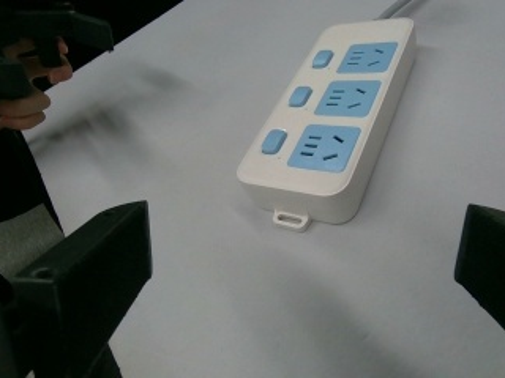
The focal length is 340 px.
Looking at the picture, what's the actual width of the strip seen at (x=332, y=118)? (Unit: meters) 0.074 meters.
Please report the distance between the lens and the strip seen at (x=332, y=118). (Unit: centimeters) 20.5 centimeters.
